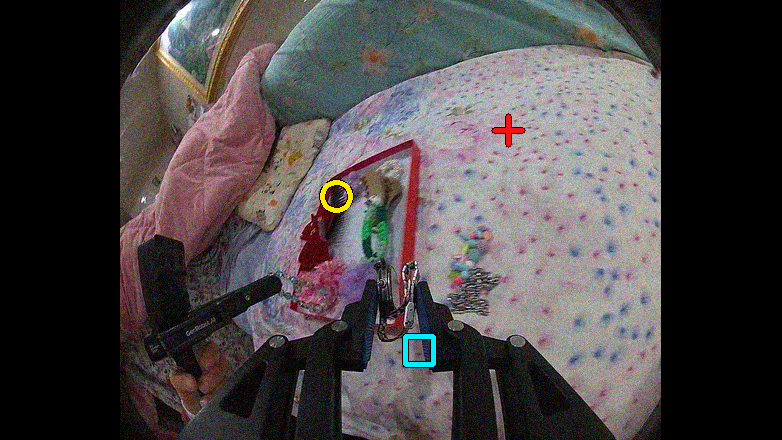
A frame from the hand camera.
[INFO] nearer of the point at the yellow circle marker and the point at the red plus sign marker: The point at the red plus sign marker
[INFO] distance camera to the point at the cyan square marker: 0.19 m
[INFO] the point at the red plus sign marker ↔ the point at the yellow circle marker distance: 0.33 m
